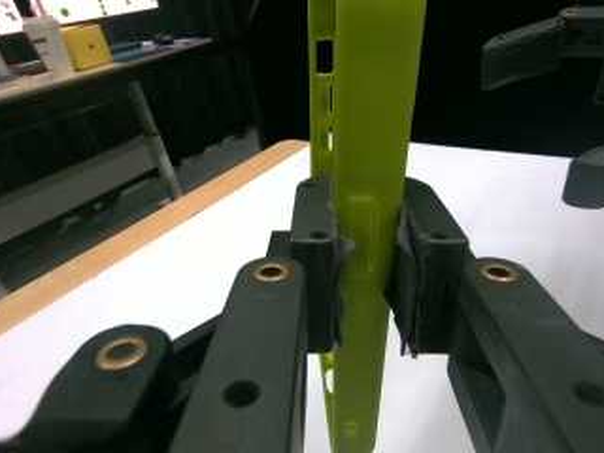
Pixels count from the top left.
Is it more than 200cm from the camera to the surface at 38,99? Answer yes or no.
no

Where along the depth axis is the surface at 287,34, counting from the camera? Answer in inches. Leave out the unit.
52.2

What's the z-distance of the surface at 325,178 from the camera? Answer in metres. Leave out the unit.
0.117

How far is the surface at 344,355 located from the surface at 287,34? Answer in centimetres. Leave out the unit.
137.9

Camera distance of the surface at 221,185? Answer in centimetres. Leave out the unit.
60.2

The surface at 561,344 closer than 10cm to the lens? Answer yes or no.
yes

